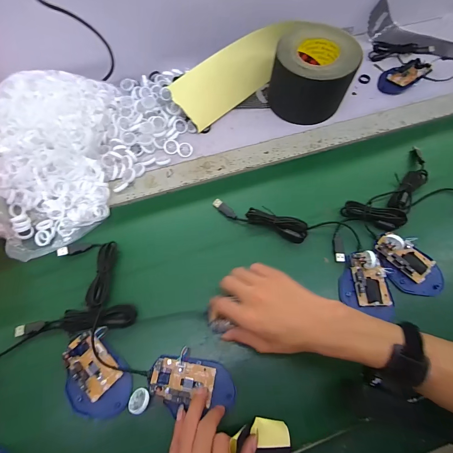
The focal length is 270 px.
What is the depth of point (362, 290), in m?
0.371
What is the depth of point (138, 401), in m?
0.331
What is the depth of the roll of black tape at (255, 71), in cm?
52.1
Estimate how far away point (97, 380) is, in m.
0.336
